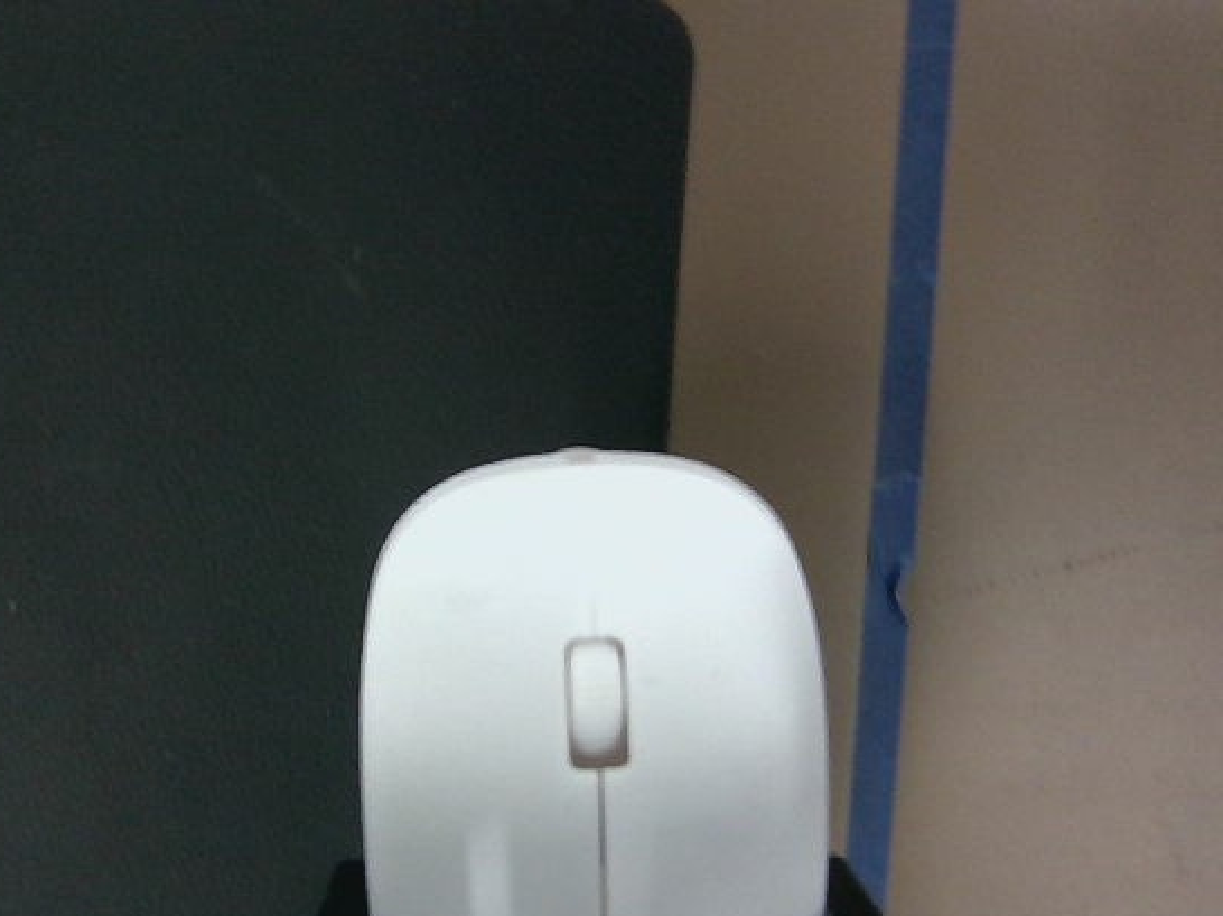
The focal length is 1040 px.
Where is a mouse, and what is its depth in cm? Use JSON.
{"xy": [592, 684], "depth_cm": 12.6}
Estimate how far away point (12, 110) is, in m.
0.193
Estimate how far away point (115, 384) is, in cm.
20.0
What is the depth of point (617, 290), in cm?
20.5
